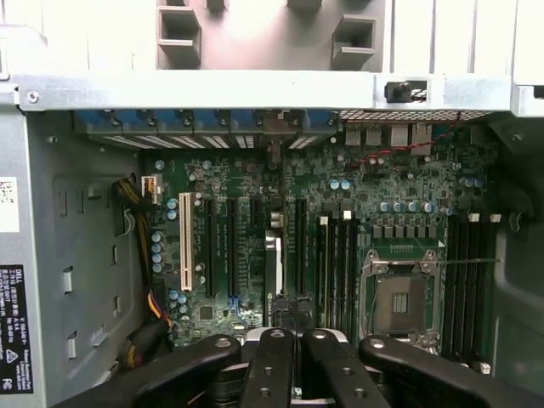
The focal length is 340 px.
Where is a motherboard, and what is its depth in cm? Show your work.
Pixel: (354, 233)
Edges: (152, 235), (484, 239)
Size in pixels = √((484 - 152)² + (239 - 235)²) = 332 px
Physical size ≈ 30.5 cm
Depth = focal length × physical size / size in pixels = 340 × 30.5 / 332 = 31.2 cm
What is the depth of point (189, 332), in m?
0.311
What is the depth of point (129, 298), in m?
0.272
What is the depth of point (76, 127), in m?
0.186
